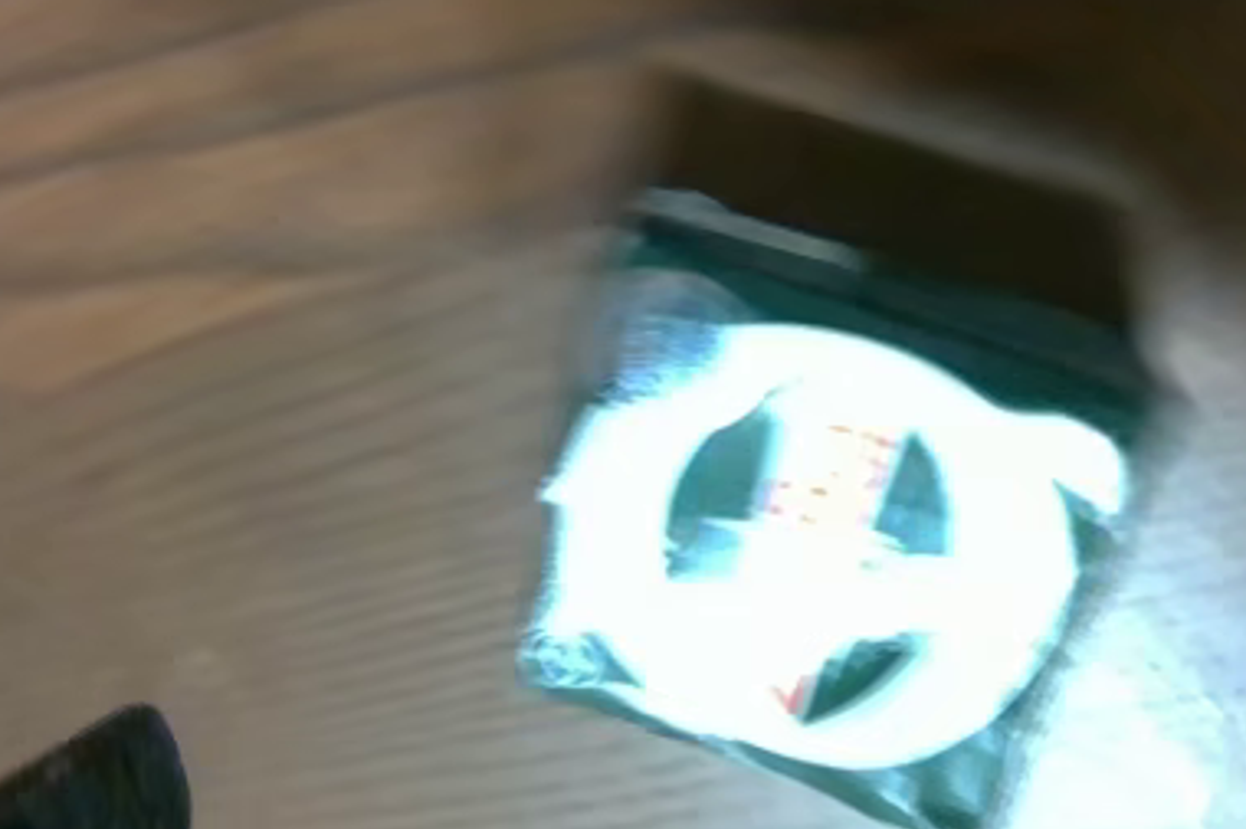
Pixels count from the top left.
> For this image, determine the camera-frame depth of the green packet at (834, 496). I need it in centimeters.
12.0 cm or so.
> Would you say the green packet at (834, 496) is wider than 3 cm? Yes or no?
Yes
